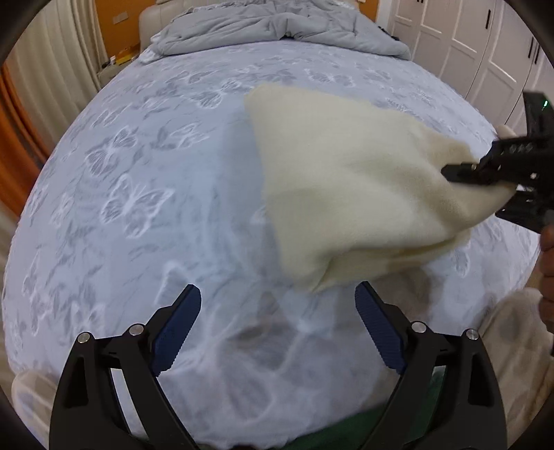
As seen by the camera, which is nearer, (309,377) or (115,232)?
(309,377)

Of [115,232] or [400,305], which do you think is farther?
[115,232]

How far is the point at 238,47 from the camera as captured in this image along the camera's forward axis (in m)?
0.654

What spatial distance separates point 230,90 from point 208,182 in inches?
11.18

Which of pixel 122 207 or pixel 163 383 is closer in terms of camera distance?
pixel 163 383

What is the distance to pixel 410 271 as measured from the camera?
0.626 ft

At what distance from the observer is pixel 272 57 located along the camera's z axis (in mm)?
539

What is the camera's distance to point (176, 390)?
132 millimetres

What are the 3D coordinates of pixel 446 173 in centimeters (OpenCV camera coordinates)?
(15.7, -4.7, 14.5)

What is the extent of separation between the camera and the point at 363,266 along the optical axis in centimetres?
16.5

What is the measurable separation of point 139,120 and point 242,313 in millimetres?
430

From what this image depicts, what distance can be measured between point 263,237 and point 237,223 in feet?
0.105

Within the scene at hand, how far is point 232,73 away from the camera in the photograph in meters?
0.457

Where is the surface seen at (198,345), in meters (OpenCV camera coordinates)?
(-0.068, 0.105, 0.156)

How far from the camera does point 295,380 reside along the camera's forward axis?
0.474 feet

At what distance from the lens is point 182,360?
0.484ft

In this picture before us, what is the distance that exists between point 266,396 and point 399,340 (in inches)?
5.40
